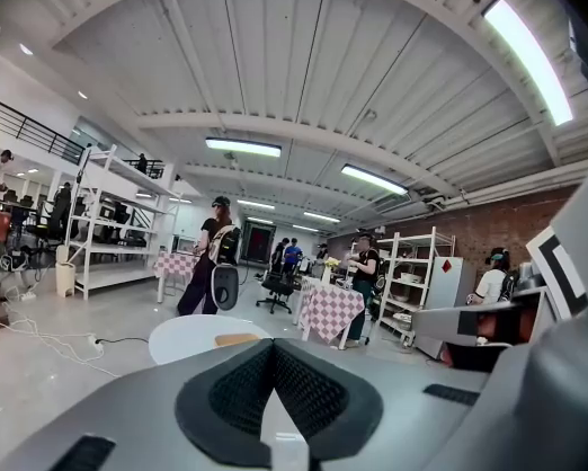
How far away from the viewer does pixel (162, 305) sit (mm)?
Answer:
About 1767 mm.
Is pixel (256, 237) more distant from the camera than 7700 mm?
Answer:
No.
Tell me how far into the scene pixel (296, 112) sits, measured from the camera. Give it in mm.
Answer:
About 2080 mm.
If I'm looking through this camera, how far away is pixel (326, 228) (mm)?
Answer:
About 5559 mm.
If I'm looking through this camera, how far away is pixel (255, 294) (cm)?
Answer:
About 363.6 cm.
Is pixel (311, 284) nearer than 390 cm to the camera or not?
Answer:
Yes.
